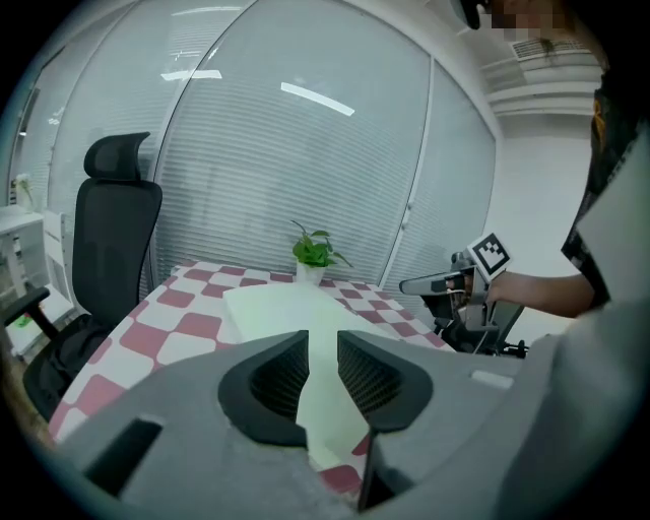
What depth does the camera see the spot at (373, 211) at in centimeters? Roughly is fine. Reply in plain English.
About 67 cm from the camera.
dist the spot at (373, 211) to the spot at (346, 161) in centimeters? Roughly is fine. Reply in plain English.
roughly 25 cm
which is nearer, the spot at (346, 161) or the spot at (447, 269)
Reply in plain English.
the spot at (346, 161)
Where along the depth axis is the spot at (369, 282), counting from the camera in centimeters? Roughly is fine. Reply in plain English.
Roughly 79 cm.
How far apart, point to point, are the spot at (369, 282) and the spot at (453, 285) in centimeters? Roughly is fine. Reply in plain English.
That's roughly 59 cm.
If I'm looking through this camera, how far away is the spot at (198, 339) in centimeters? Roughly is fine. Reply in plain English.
I'd say 21 cm.
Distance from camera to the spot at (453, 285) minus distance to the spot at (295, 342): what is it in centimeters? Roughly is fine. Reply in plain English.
Estimated 11 cm.
